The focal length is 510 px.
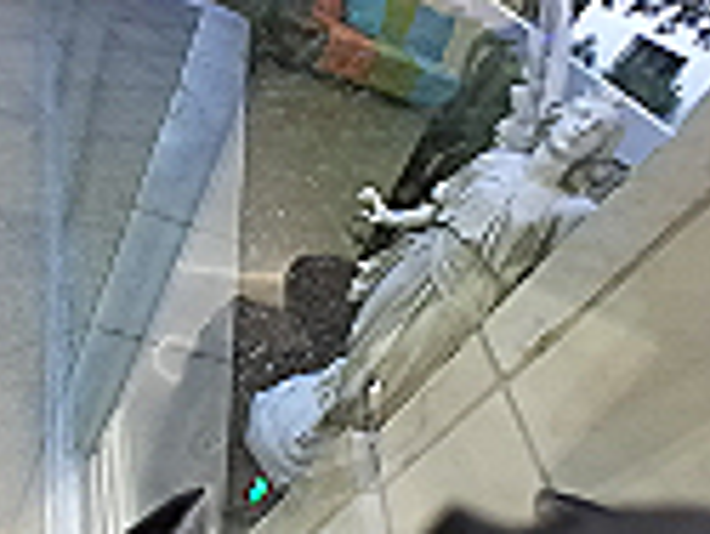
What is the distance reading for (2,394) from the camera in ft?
4.969

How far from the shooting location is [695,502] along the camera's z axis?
0.250m

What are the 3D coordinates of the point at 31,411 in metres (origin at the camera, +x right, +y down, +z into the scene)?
(-1.024, 0.461, 1.542)

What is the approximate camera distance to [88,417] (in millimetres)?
1543

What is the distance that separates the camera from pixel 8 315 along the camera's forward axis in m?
1.478

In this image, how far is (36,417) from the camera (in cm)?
155.0

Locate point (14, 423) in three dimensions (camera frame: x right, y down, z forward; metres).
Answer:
(-1.066, 0.491, 1.519)

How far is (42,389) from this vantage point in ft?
5.105

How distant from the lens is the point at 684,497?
25.5cm

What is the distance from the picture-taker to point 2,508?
1.454 metres

